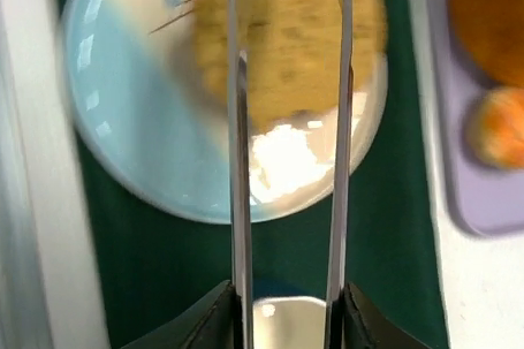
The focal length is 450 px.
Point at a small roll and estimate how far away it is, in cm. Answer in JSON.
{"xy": [510, 135], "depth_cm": 33.8}
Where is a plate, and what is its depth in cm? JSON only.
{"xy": [147, 118], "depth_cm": 29.4}
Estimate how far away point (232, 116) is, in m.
0.286
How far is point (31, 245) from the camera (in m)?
0.295
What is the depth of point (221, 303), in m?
0.122
